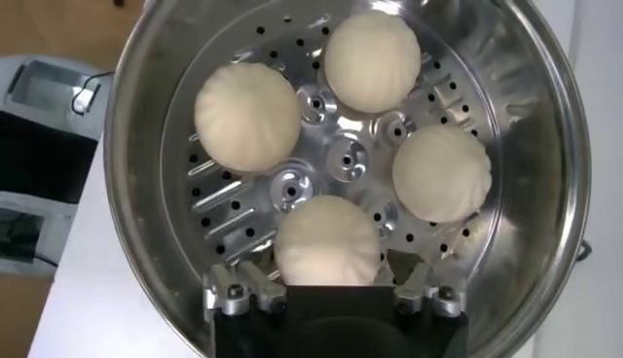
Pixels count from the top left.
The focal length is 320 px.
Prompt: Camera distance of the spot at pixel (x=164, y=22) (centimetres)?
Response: The camera is 18.3 centimetres from the spot at pixel (x=164, y=22).

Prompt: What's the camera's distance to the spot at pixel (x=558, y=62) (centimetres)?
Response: Looks like 21.1 centimetres.

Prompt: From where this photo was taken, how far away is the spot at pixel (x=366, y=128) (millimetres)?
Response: 258 millimetres or so.

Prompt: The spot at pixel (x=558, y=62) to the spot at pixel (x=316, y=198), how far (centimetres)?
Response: Close to 19.0 centimetres.

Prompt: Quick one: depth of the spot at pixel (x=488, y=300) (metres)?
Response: It's about 0.224 metres away.

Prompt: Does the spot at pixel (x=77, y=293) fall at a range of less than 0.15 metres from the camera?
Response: No

